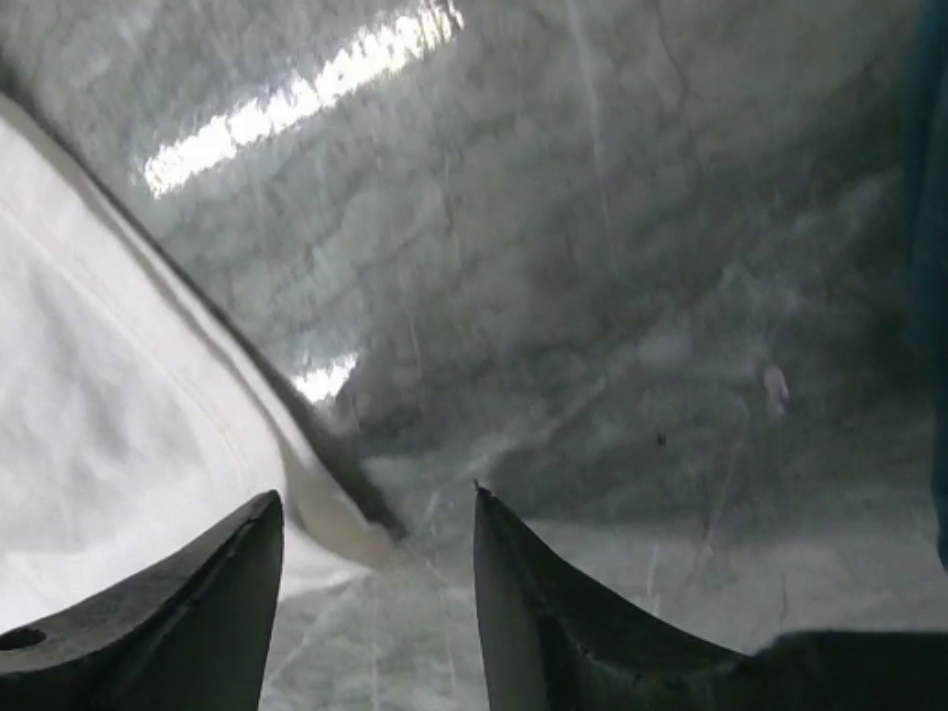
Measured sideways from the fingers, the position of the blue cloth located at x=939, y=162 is 7 cm to the right.
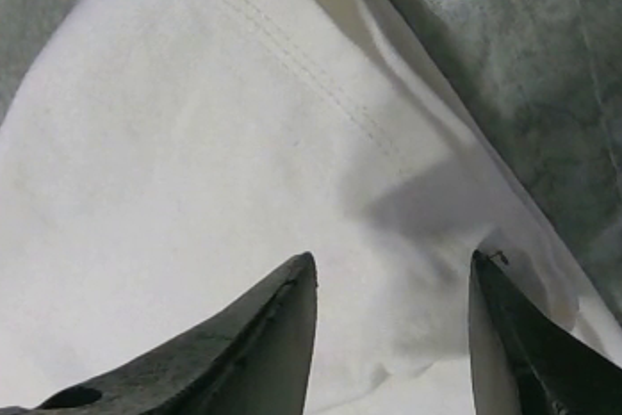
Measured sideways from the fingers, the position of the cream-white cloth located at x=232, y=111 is 3 cm to the left.
